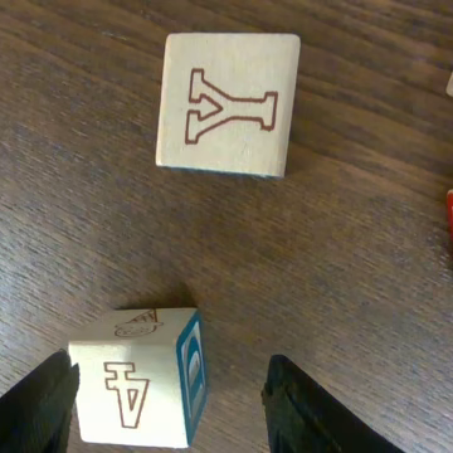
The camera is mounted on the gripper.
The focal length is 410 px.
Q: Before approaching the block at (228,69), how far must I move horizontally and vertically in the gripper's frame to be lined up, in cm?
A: The gripper should go 1.4 cm to the right and 6.5 cm up.
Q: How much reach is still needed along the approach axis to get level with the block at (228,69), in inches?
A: Around 1.0 in forward.
